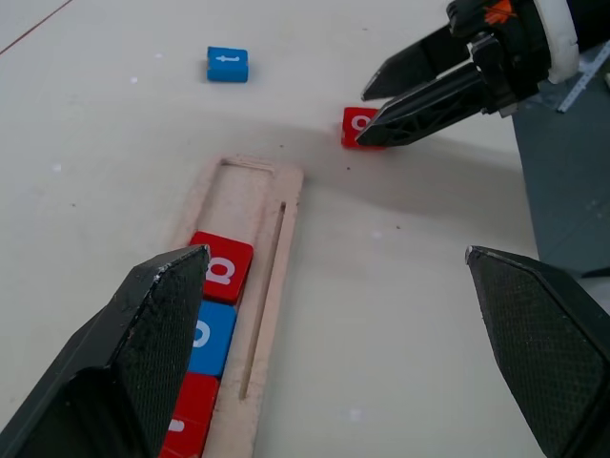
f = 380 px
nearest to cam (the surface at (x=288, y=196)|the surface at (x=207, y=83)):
The surface at (x=288, y=196).
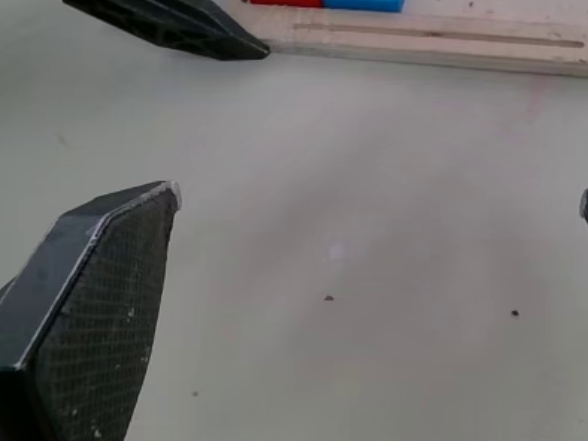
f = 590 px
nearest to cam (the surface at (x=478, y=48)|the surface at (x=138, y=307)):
The surface at (x=138, y=307).
